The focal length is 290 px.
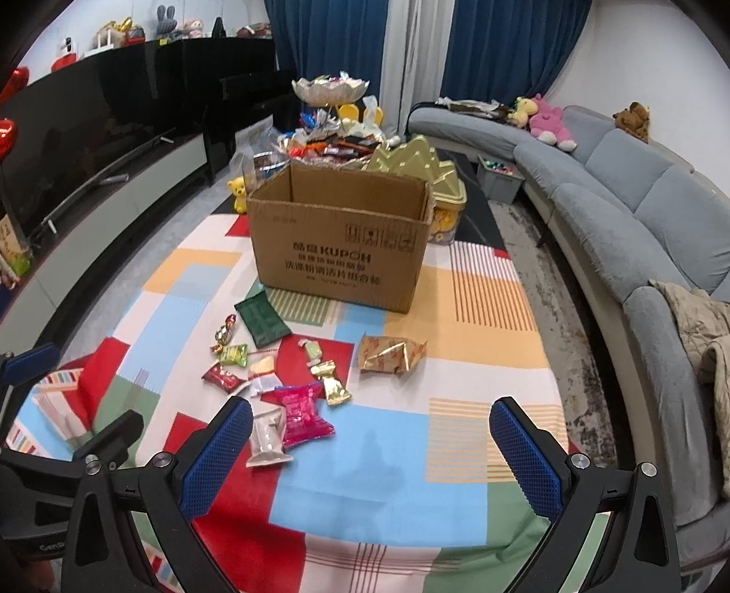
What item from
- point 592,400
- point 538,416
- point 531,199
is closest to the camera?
point 538,416

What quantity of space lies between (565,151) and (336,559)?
2.568 meters

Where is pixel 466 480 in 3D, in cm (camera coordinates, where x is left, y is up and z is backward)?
(-11.0, -19.9, -25.3)

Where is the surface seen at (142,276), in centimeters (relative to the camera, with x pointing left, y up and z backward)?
(104.0, 10.9, -105.3)

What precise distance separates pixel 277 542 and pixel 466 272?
497 millimetres

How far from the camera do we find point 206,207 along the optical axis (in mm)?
1479

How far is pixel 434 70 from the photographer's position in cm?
198.0

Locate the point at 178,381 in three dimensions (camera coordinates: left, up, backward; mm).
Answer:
(249, -110, -314)

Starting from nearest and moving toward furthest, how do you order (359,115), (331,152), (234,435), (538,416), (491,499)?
(234,435) → (491,499) → (538,416) → (331,152) → (359,115)

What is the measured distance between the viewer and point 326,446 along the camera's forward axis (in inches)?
11.01

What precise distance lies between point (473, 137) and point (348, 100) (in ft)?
4.683

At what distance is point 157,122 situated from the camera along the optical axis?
122.7 cm

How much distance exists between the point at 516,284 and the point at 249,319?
18.03 inches

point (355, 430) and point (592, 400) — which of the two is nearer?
point (355, 430)

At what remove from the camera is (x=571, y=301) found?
105.3 centimetres

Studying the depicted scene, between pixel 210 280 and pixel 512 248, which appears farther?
pixel 512 248

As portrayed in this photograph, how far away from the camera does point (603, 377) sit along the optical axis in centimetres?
77.8

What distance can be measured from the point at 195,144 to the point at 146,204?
1.698 feet

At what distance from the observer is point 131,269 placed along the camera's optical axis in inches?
42.69

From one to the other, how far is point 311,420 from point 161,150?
180.0 centimetres

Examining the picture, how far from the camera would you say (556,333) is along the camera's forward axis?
92.2cm

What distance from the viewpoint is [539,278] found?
1.142 m

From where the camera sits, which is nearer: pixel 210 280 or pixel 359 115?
pixel 210 280
